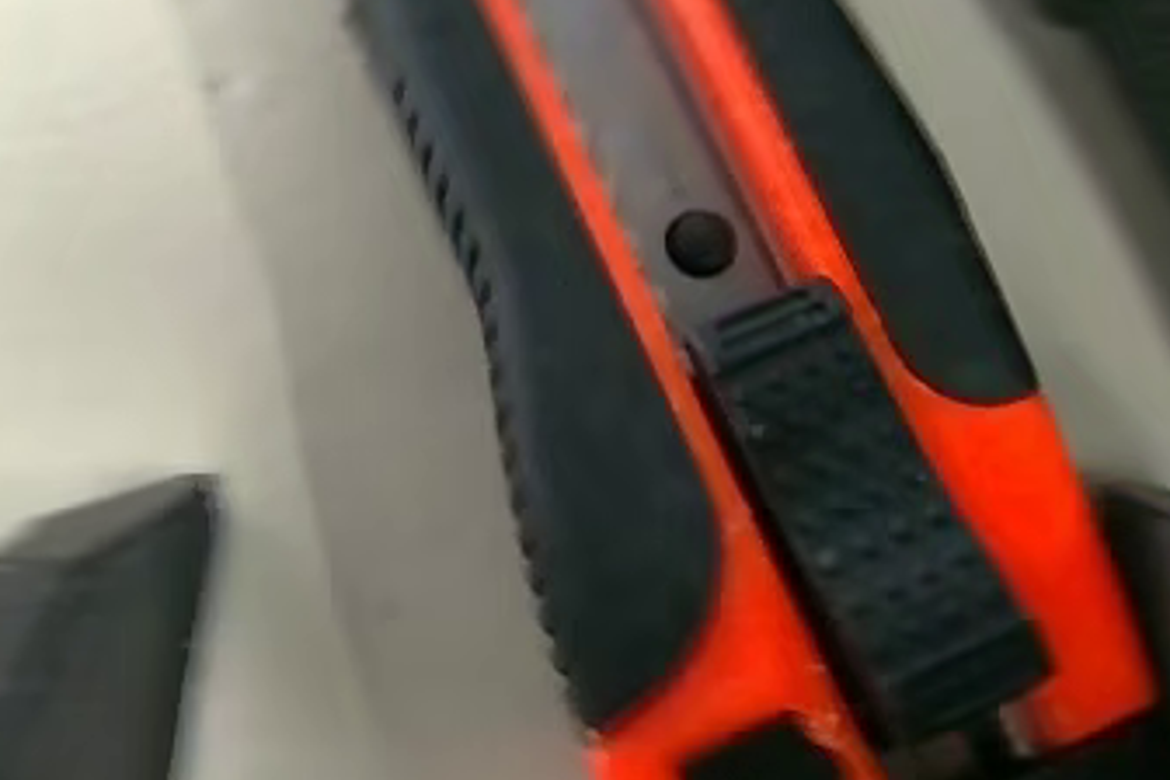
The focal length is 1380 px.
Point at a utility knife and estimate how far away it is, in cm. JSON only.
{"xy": [729, 384], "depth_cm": 9.1}
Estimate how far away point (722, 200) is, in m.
0.095
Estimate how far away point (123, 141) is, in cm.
11.1
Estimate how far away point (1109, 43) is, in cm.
10.6
